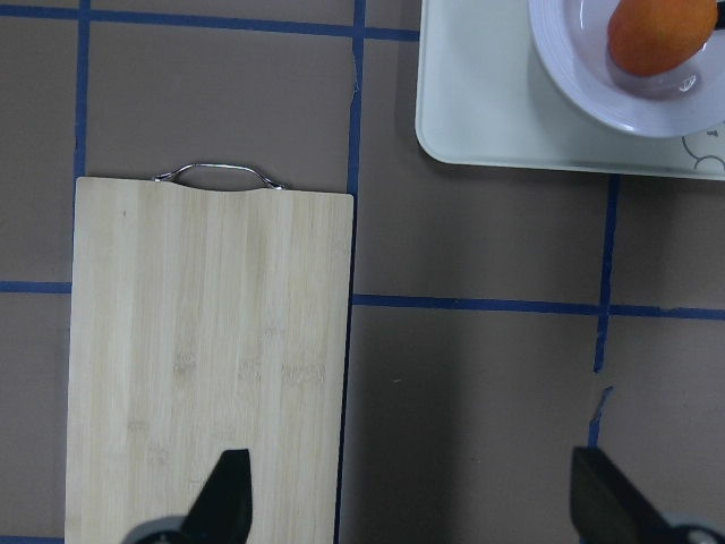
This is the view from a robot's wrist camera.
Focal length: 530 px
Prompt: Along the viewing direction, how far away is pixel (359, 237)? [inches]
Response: 18.8 inches.

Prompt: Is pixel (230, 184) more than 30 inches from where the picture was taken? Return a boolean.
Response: False

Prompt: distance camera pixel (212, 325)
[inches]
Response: 18.6 inches.

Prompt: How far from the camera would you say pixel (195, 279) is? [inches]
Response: 18.5 inches.

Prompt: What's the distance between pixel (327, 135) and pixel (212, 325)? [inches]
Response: 7.9 inches.

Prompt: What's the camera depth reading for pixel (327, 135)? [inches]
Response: 18.5 inches.

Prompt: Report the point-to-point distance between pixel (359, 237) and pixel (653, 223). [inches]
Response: 10.8 inches.

